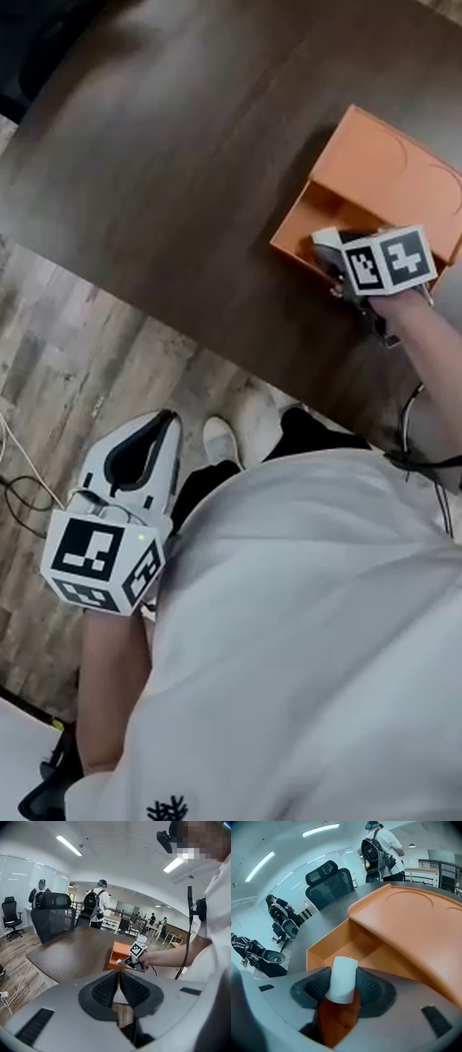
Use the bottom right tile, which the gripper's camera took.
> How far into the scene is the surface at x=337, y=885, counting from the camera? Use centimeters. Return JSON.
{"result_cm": 59.9}
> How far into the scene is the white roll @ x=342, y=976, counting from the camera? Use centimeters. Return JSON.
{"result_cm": 9.4}
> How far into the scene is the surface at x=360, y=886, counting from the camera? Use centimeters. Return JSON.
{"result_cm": 60.2}
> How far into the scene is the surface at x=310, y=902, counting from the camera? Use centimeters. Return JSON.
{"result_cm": 271.5}
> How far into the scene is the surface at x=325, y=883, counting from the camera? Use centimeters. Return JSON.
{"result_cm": 57.1}
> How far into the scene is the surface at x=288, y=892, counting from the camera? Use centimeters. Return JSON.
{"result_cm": 203.9}
